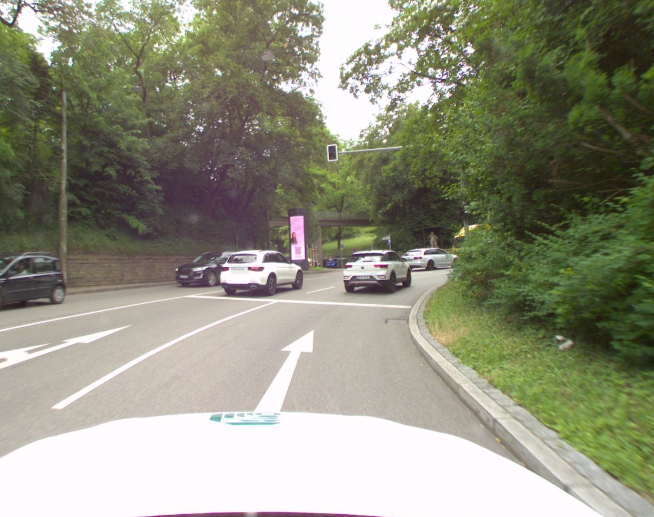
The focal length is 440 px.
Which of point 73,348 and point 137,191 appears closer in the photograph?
point 73,348

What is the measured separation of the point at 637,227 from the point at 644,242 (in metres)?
0.41

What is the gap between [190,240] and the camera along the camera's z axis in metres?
27.4

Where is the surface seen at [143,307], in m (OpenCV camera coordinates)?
(-5.21, 1.37, 11.49)

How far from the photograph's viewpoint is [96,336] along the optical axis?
23.4 ft

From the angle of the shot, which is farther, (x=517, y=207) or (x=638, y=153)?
(x=517, y=207)

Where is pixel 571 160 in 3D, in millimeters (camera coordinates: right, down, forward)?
(2576, -1068, 5420)

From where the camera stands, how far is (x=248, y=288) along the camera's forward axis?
14819 mm

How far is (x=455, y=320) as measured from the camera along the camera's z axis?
27.5 feet

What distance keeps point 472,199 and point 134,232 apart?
20.7 meters

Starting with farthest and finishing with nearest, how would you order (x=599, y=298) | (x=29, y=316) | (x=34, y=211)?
(x=34, y=211), (x=29, y=316), (x=599, y=298)

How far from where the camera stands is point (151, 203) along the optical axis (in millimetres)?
23855

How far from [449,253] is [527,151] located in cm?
432

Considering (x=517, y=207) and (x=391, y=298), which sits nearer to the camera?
(x=517, y=207)

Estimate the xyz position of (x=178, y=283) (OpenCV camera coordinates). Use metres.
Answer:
(-7.71, 1.28, 21.26)

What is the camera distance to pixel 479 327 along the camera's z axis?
7221mm

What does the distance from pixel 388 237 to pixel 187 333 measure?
4361cm

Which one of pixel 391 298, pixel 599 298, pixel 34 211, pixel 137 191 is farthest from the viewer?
pixel 137 191

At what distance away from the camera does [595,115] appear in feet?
16.2

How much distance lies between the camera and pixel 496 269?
289 inches

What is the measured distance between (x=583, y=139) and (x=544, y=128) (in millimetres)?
706

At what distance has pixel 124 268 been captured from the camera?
21.9 metres

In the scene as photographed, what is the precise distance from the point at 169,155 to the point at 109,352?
63.3 feet
